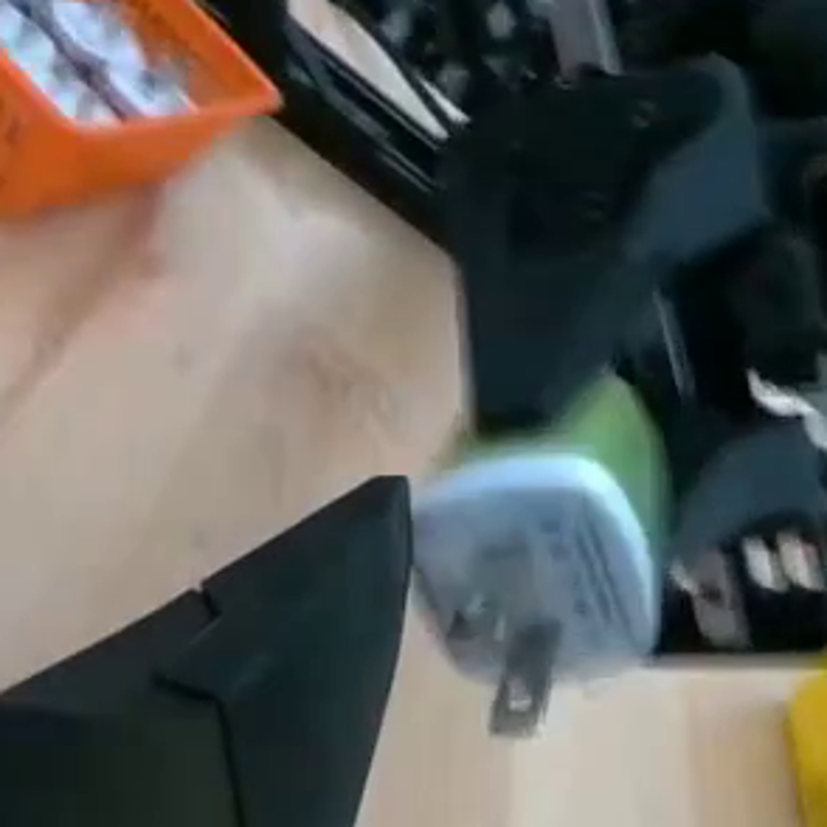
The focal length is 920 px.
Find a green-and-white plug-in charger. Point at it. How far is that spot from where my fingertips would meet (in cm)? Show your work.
Where the fingertips would meet: at (621, 510), depth ≈ 10.9 cm
Green-and-white plug-in charger: at (541, 518), depth ≈ 11.3 cm
Ahead = object depth - fingertip depth = 11.3 - 10.9 = 0.4 cm
Right of the fingertips ≈ -0.9 cm
Down from the fingertips ≈ 0.2 cm
Straight-line distance = sqrt(ahead^2 + right^2 + down^2) = sqrt(0.4^2 + (-0.9)^2 + 0.2^2) = 1.0 cm
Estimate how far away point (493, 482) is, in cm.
11.2
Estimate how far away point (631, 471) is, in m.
0.124
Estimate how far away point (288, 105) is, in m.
0.450
